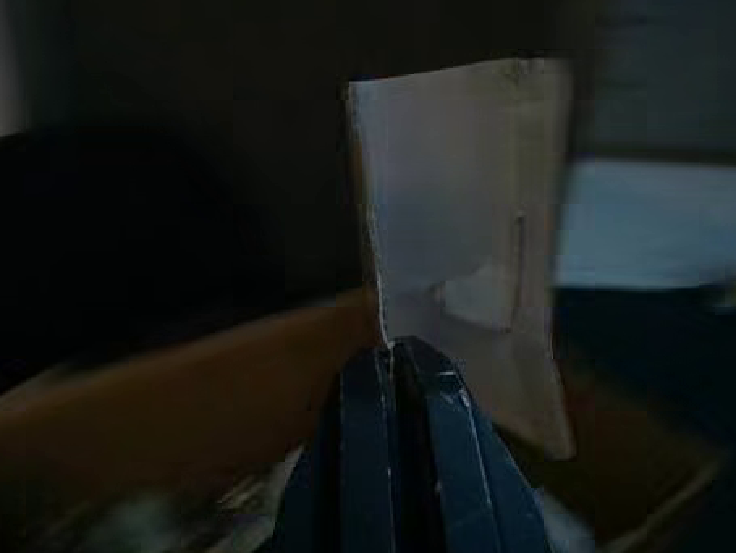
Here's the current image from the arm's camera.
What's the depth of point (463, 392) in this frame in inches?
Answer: 3.5
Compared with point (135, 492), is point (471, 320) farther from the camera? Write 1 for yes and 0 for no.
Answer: 0
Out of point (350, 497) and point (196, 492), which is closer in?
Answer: point (350, 497)
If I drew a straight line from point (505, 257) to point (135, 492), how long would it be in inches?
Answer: 16.2
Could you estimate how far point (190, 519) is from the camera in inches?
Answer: 19.1
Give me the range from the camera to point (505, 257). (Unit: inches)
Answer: 5.6
